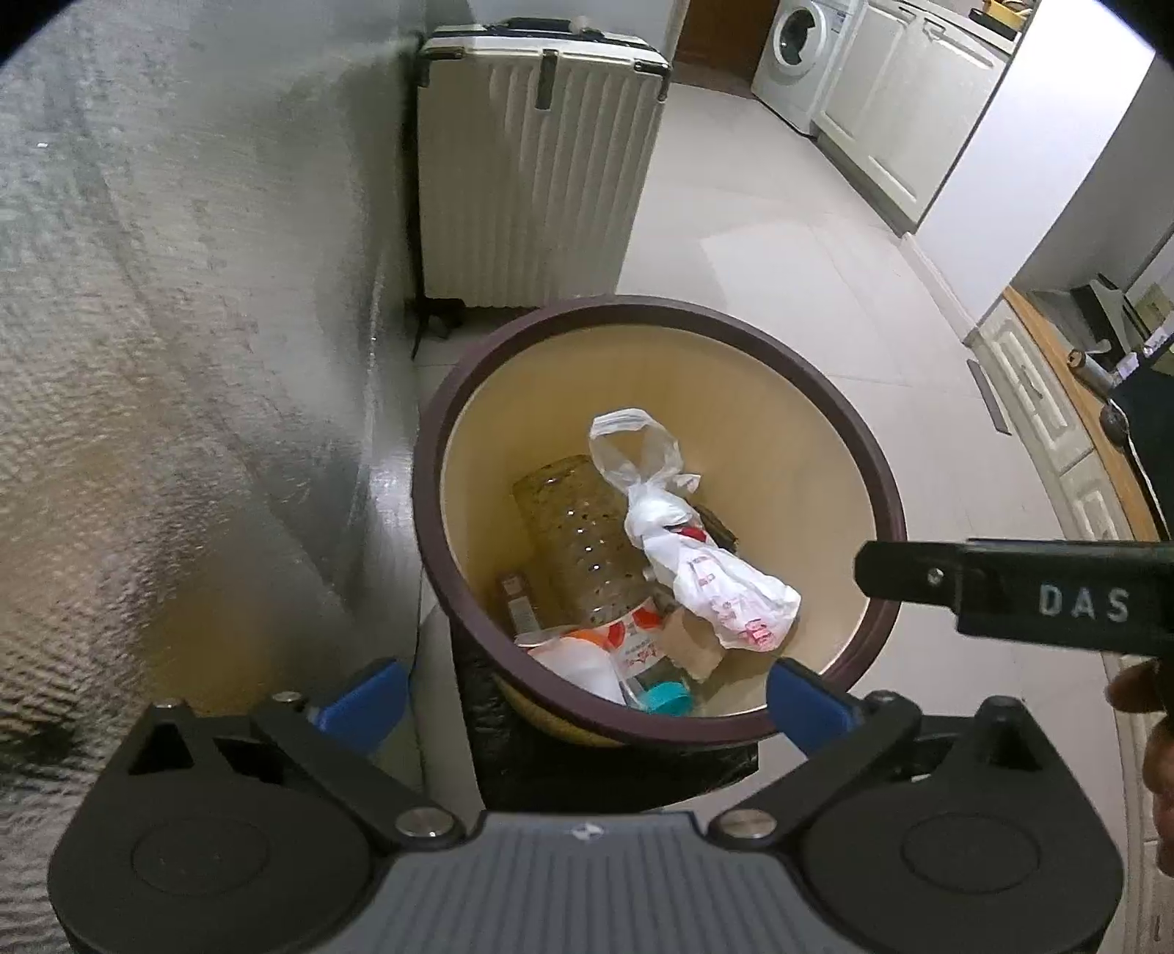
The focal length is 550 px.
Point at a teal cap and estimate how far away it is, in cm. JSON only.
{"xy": [668, 694], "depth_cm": 36.5}
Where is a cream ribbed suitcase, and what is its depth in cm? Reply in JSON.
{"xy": [535, 169], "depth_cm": 65.8}
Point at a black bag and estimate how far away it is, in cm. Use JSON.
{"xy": [587, 764], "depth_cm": 43.6}
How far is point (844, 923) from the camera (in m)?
0.04
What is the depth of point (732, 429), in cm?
35.0
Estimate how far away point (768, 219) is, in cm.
133.2
